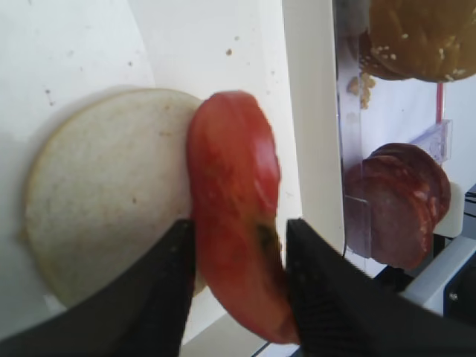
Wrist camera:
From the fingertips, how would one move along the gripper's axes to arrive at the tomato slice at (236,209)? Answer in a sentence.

Head 0.002 m to the left, 0.014 m up and 0.001 m back.

